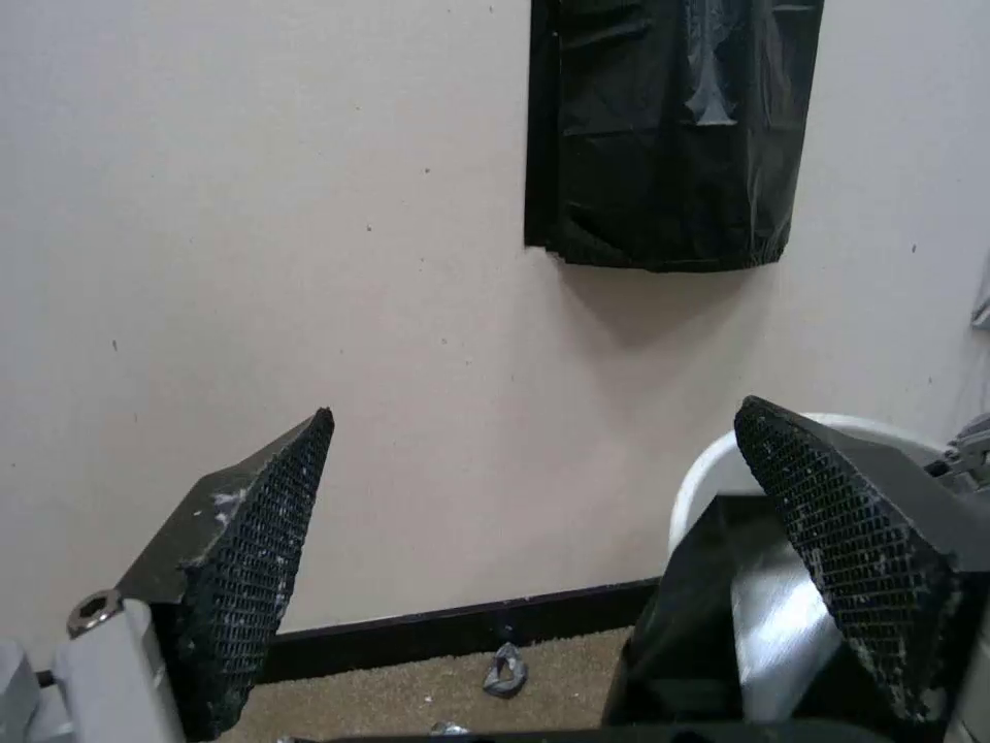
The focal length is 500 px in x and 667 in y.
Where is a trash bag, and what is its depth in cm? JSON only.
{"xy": [668, 104], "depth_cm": 43.7}
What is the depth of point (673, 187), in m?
0.454
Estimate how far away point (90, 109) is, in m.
0.452
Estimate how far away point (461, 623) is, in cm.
66.0
